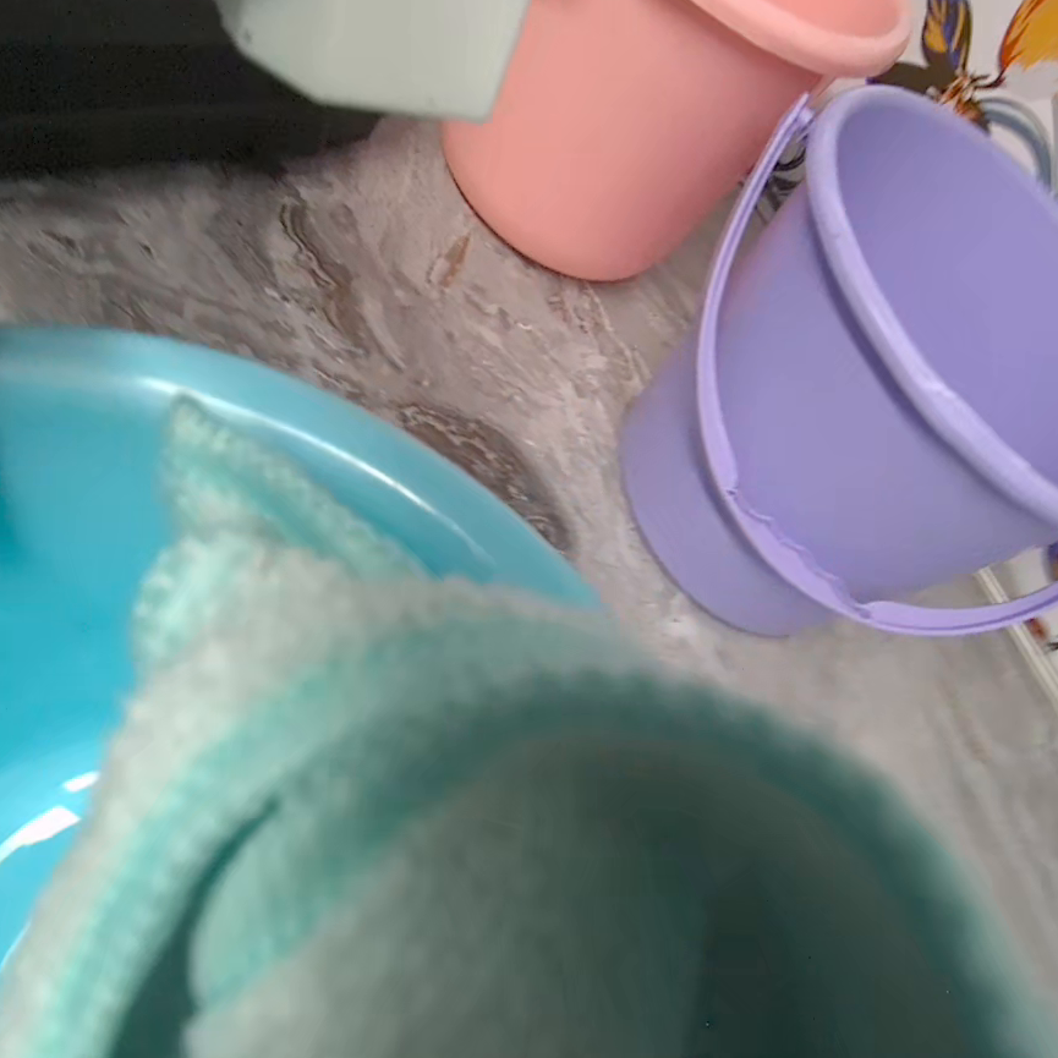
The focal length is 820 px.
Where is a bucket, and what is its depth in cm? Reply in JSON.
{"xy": [909, 412], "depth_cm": 29.5}
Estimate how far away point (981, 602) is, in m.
0.549
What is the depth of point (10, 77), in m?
0.324
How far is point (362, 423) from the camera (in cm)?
12.4
